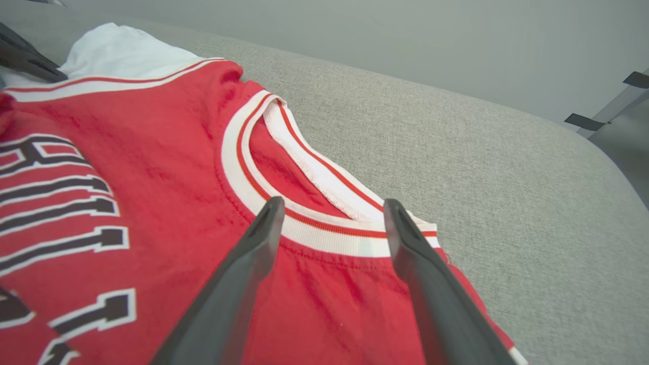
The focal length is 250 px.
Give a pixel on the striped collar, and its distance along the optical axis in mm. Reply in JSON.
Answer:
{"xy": [304, 223], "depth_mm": 135}

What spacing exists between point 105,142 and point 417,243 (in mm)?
185

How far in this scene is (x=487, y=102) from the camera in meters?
0.283

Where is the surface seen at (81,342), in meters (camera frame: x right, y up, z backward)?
(-0.081, -0.054, -0.079)

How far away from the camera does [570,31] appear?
1.107ft

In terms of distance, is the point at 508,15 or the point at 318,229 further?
the point at 508,15

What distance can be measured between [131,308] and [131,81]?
0.173 m

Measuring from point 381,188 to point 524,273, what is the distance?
0.100m

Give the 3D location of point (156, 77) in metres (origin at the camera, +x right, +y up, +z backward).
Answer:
(-0.132, 0.082, -0.193)

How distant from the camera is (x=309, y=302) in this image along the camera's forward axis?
11.4 cm

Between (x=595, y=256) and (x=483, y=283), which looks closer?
(x=483, y=283)

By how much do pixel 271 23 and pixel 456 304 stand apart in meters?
0.523

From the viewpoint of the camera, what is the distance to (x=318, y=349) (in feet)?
0.336

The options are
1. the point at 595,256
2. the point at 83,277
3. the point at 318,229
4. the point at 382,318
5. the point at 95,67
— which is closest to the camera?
the point at 83,277

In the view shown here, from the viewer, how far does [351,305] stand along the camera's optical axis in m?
0.114

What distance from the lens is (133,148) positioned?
14.8cm

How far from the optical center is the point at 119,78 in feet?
0.602

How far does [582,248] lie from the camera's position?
169 millimetres
